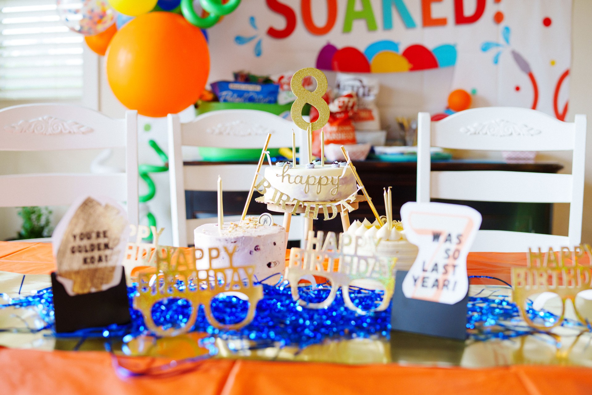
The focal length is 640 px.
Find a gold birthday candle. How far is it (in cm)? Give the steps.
Pixel: (311, 101)
Edges: (309, 67), (310, 161)
Apparent span = sqrt((310 - 309)^2 + (161 - 67)^2) = 94 px
Physical span ≈ 14.1 cm
Depth = focal length * physical span / apparent span = 640 * 14.1 / 94 = 96.0 cm
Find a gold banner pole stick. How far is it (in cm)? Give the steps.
Pixel: (255, 178)
Edges: (241, 221), (270, 133)
Apparent span = sqrt((270 - 241)^2 + (221 - 133)^2) = 93 px
Physical span ≈ 12.7 cm
Depth = focal length * physical span / apparent span = 640 * 12.7 / 93 = 87.4 cm
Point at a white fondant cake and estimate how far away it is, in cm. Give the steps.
Pixel: (247, 246)
Edges: (193, 237), (285, 255)
Apparent span = sqrt((285 - 193)^2 + (255 - 237)^2) = 94 px
Physical span ≈ 11.4 cm
Depth = focal length * physical span / apparent span = 640 * 11.4 / 94 = 77.6 cm
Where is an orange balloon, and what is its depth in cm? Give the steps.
Pixel: (157, 64)
Edges: (126, 106), (188, 22)
Apparent span = sqrt((188 - 126)^2 + (106 - 22)^2) = 104 px
Physical span ≈ 29.5 cm
Depth = focal length * physical span / apparent span = 640 * 29.5 / 104 = 181.5 cm
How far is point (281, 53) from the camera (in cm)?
237.8
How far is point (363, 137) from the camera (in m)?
2.242
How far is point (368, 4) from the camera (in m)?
2.306
